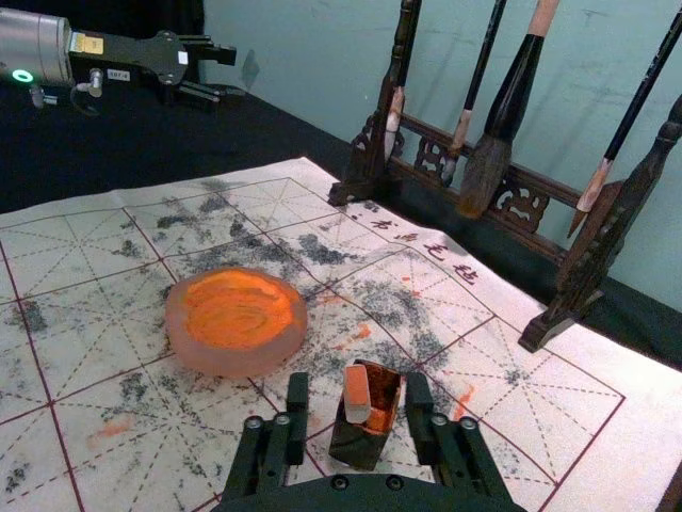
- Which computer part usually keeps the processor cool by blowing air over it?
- A fan
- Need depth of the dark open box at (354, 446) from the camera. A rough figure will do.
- The camera is 21 cm from the dark open box at (354, 446).
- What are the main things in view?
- Brushes on a rack, a round dish, a small block, a dark holder, a gridded mat and robot grippers
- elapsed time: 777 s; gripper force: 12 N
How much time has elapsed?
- 777 s
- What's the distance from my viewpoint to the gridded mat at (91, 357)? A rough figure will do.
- Roughly 26 cm.
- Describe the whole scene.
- A robot gripper reaches over a stained mat printed with a grid, with a small block and a dark holder close to its jaws. A round dish sits on the mat, and several brushes hang from a carved rack behind it. Another robot arm with a gripper comes in from the upper left.
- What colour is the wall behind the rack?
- Pale blue-green
